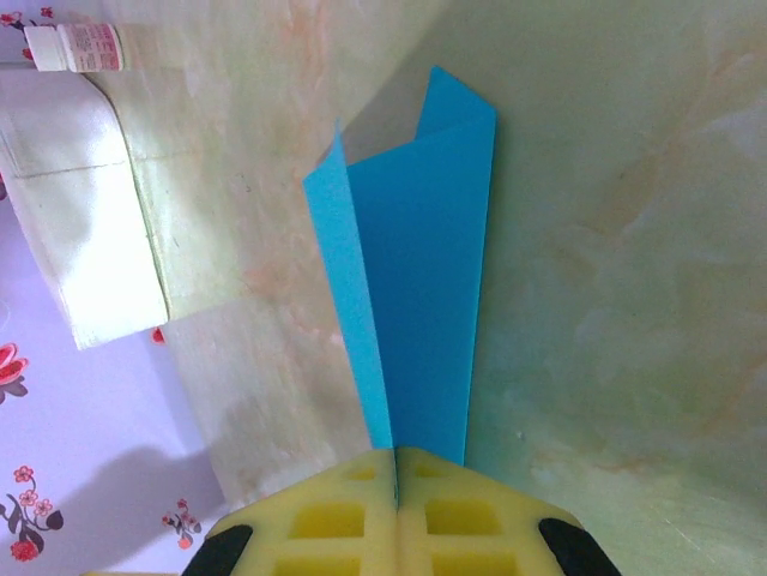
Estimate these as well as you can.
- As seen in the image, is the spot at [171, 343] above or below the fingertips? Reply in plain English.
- In the image, the spot at [171, 343] is above the fingertips.
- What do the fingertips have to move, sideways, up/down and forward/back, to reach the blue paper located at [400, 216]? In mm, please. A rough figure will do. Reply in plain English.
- 1 mm right, 45 mm up and 25 mm forward in the gripper frame.
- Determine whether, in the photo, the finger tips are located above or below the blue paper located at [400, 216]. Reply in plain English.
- The finger tips appear below the blue paper located at [400, 216] in the photo.
